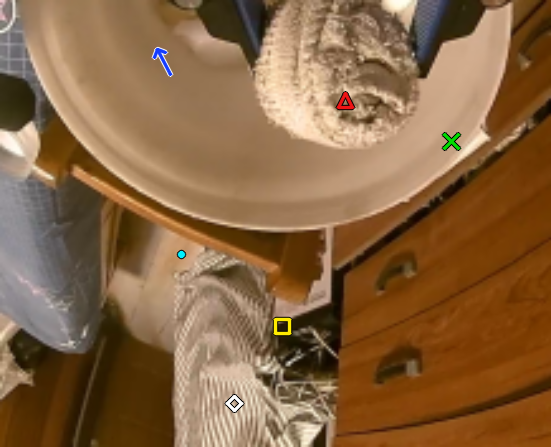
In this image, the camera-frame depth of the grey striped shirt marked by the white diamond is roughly 980 mm.
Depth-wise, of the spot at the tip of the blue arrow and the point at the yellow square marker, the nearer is the spot at the tip of the blue arrow.
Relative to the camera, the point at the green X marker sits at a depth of 151 mm.
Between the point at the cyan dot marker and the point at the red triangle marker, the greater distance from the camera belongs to the point at the cyan dot marker.
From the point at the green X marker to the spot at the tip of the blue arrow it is 200 mm.
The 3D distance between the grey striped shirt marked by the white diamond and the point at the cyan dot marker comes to 537 mm.
